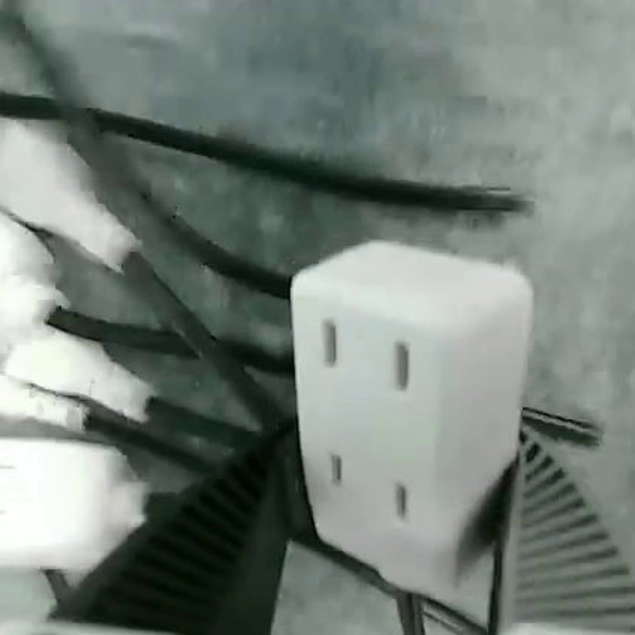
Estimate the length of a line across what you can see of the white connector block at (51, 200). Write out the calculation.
Physical span ~ 2.0 cm
Edges: (38, 226), (76, 156)
Span in pixels = sqrt((76 - 38)**2 + (226 - 156)**2) = 80 px
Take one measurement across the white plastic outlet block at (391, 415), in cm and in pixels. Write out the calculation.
Physical span ~ 3.8 cm
Edges: (298, 404), (516, 430)
Span in pixels = sqrt((516 - 298)**2 + (430 - 404)**2) = 220 px
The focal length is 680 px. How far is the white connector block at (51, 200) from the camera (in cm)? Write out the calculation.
Depth = focal length * physical span / span in pixels = 680 * 2.0 / 80 = 17.0 cm
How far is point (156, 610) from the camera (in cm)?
8.8
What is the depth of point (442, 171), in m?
0.15
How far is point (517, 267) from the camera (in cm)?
15.1
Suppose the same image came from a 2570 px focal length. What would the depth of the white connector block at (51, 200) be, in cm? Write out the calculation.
Depth = focal length * physical span / span in pixels = 2570 * 2.0 / 80 = 64.2 cm
